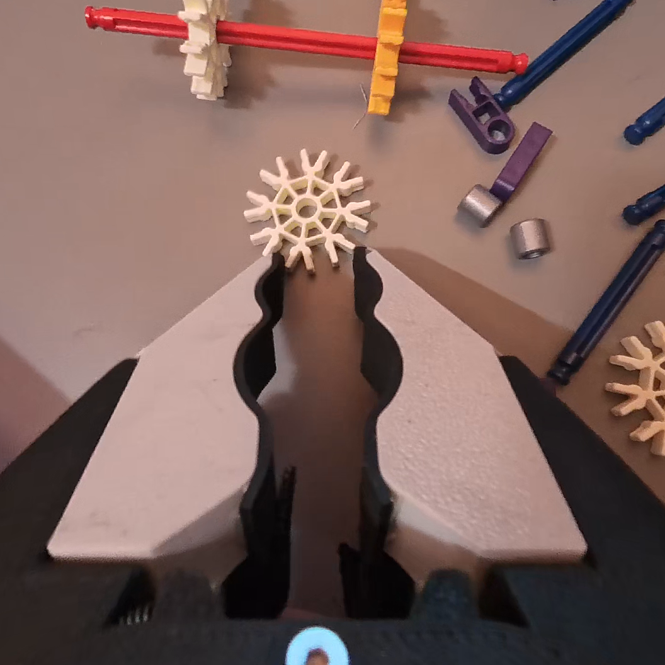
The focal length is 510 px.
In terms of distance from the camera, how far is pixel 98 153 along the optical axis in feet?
0.537

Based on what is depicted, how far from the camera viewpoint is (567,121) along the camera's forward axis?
0.505 ft

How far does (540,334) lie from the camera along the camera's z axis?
14.6 centimetres

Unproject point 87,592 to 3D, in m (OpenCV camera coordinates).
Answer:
(-0.028, 0.030, 0.060)

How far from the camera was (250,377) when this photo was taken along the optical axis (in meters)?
0.099

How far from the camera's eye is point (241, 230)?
0.157 m

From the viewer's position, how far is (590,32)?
152 mm

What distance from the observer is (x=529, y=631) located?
57 millimetres

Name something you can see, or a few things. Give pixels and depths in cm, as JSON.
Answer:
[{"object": "small snowflake wheel", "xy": [307, 211], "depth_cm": 15.6}, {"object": "grey counter", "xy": [12, 164], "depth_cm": 16.5}]

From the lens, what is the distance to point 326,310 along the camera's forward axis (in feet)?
0.498
